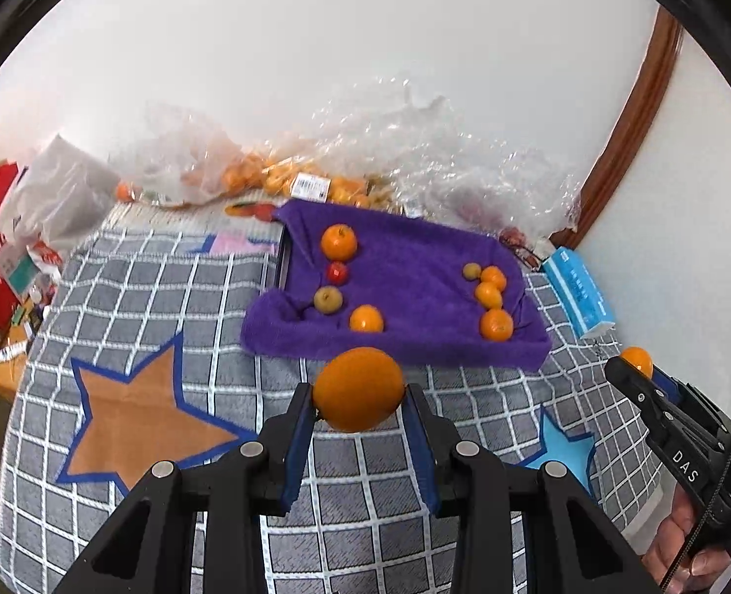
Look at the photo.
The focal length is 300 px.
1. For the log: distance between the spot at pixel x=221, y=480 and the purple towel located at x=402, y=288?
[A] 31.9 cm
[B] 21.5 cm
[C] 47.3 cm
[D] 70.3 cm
A
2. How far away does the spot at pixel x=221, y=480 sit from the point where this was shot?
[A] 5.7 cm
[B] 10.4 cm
A
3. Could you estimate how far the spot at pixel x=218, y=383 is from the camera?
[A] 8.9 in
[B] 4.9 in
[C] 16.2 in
A
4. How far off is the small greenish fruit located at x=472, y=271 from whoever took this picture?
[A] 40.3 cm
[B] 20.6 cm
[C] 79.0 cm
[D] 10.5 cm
A
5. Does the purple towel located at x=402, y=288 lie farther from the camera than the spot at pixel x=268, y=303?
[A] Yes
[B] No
A
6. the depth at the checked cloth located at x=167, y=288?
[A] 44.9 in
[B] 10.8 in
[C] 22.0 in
B
